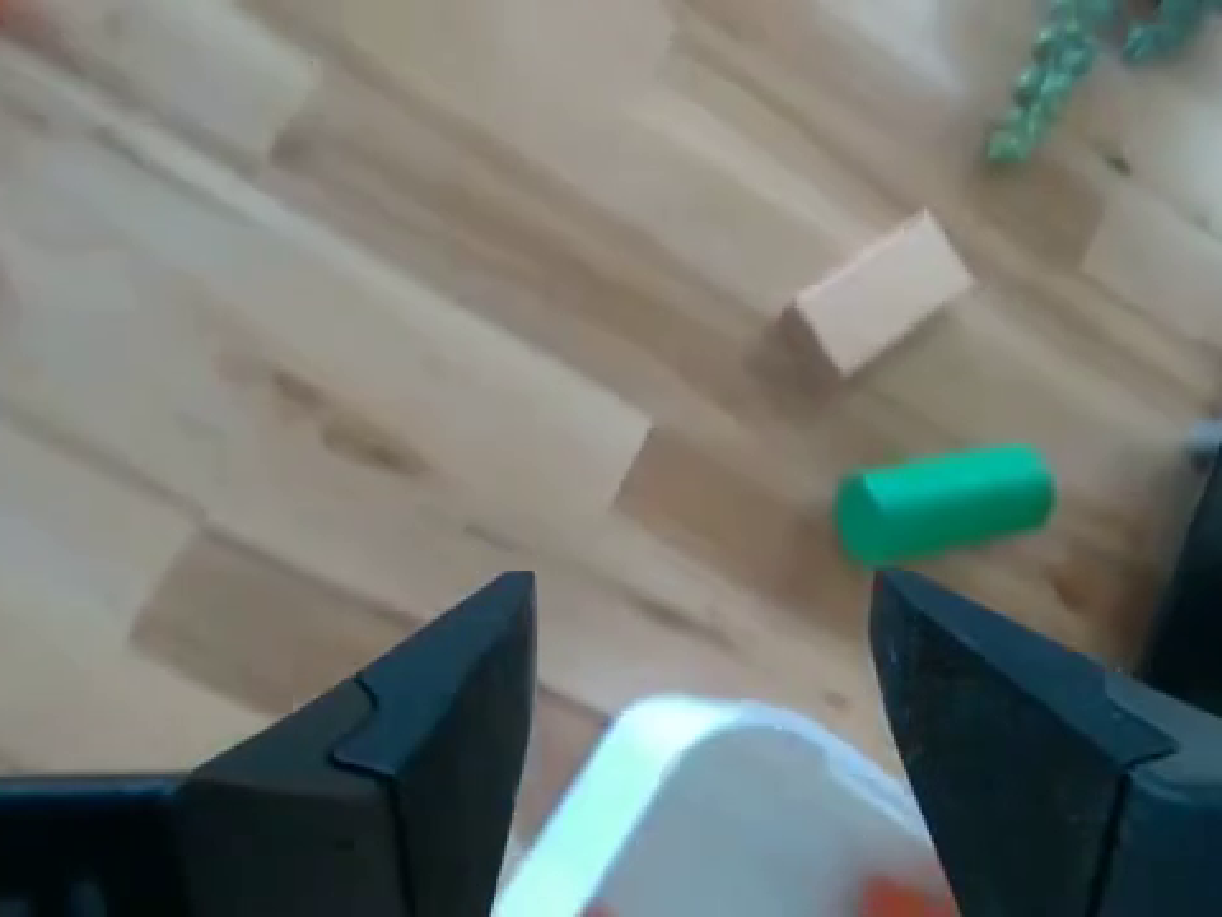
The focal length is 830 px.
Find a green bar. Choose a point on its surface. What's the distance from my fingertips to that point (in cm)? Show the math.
Where the fingertips would meet: at (718, 601), depth ≈ 10.9 cm
Green bar: at (920, 508), depth ≈ 26.0 cm
Ahead = object depth - fingertip depth = 26.0 - 10.9 = 15.1 cm
Right of the fingertips ≈ 7.8 cm
Down from the fingertips ≈ -0.3 cm
Straight-line distance = sqrt(ahead^2 + right^2 + down^2) = sqrt(15.1^2 + 7.8^2 + (-0.3)^2) = 17.0 cm
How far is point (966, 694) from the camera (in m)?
0.081
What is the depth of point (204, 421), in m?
0.243
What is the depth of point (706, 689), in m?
0.266
